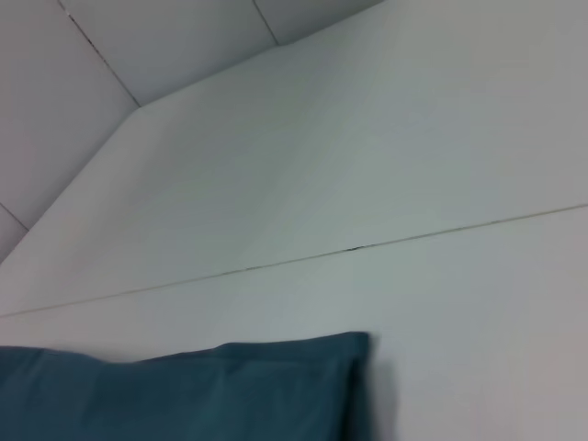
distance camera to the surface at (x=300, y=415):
14 inches
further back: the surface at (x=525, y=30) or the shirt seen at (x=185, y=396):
the surface at (x=525, y=30)
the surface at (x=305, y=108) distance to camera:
29 inches
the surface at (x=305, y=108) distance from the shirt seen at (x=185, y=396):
17 inches
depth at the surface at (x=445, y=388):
13 inches
